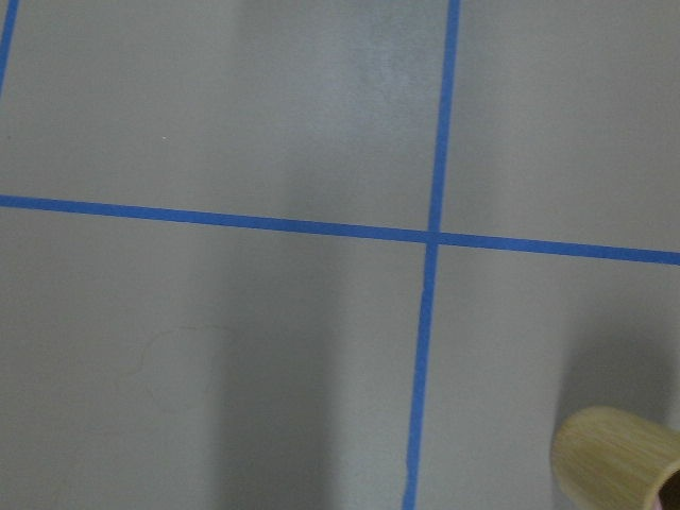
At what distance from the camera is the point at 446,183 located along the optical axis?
405mm

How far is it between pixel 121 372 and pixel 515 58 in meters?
0.42

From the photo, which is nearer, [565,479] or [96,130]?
[565,479]

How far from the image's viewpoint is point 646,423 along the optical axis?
1.088 feet

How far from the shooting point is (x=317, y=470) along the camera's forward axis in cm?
38.8

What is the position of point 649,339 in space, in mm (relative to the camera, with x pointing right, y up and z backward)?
(241, -67, -383)

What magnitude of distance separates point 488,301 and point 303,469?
0.20m

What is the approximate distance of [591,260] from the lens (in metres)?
0.39

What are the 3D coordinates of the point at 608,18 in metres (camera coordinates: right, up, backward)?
(0.224, 0.197, -0.411)

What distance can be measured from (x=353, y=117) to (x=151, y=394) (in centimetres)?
28.5

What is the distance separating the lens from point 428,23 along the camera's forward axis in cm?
42.0

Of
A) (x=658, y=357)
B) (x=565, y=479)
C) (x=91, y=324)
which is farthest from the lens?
(x=91, y=324)

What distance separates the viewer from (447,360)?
391mm

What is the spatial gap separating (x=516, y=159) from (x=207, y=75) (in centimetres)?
27.3

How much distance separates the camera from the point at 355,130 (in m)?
0.41

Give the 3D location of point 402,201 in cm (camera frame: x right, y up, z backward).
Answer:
(5.0, 4.3, -40.6)

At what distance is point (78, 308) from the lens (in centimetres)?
41.4

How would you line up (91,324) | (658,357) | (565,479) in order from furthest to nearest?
(91,324)
(658,357)
(565,479)

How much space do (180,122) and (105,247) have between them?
0.407 feet

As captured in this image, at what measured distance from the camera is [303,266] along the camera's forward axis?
406 millimetres

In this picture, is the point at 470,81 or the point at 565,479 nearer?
the point at 565,479

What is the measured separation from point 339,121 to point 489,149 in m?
0.13

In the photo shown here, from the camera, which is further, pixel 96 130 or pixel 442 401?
pixel 96 130
